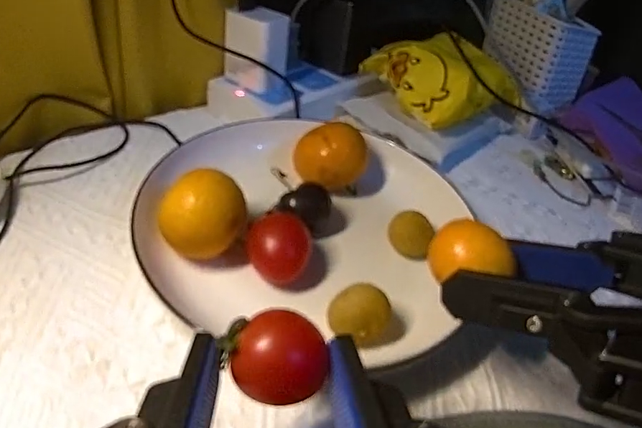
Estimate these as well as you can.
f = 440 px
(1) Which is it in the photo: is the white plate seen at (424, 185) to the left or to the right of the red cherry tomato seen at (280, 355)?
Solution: Right.
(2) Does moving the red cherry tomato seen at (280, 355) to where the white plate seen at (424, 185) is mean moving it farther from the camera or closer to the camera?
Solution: Farther.
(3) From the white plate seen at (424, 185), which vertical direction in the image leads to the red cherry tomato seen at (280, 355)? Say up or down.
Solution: Down.
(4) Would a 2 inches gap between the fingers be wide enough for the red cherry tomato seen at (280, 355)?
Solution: Yep.
